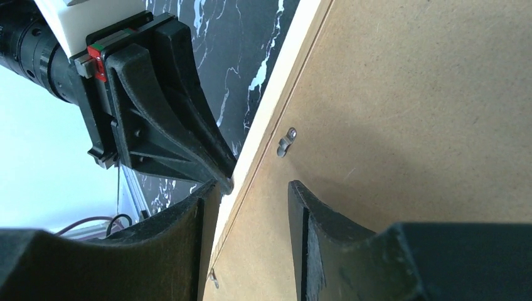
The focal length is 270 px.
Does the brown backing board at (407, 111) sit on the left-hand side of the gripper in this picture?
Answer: no
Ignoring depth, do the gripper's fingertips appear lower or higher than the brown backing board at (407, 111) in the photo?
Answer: lower
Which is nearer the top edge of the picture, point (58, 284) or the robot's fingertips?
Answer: the robot's fingertips
